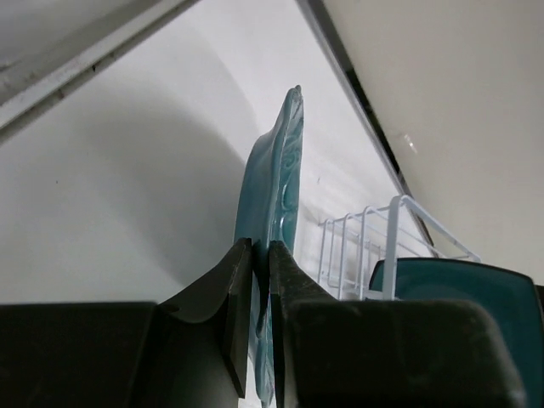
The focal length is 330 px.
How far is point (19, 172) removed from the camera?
199 mm

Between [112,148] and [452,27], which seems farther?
[452,27]

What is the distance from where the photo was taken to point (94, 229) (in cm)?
22.6

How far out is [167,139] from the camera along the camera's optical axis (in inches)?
10.70

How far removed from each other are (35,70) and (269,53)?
0.235m

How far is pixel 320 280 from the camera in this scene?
0.395 metres

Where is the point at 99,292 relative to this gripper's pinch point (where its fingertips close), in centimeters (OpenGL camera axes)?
(-11.3, -4.1, -7.4)

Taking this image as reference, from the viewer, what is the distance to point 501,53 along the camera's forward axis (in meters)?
0.409

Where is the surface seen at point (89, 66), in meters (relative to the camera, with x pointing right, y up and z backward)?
(-0.133, 0.102, -0.237)

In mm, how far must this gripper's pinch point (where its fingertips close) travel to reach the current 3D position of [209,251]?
151

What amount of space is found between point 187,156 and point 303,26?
26.5cm

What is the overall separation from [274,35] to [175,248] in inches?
10.73

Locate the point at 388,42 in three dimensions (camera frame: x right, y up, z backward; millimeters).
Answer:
(156, 228, -453)

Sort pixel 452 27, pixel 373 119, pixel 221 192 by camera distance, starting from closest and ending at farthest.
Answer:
pixel 221 192, pixel 452 27, pixel 373 119

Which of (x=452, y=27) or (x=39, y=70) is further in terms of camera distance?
(x=452, y=27)

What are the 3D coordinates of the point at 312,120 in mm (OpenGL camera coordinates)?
(48, 112, -420)

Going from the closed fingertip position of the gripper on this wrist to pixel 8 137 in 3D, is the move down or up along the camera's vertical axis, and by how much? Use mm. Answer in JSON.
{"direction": "up", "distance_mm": 59}

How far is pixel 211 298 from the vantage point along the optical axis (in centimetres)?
8.1

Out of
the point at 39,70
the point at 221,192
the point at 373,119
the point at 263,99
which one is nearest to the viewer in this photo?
the point at 39,70

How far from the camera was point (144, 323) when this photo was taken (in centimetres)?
3.4

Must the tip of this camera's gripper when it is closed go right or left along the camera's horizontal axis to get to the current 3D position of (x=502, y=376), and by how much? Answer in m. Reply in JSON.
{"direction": "right", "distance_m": 0.027}

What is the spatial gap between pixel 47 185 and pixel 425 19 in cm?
45.2

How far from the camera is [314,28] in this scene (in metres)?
0.446

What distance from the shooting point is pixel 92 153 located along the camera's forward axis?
22.9 centimetres

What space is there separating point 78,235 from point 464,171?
0.565 meters

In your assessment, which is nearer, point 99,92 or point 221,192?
point 99,92

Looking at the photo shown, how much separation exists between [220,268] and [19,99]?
197 millimetres
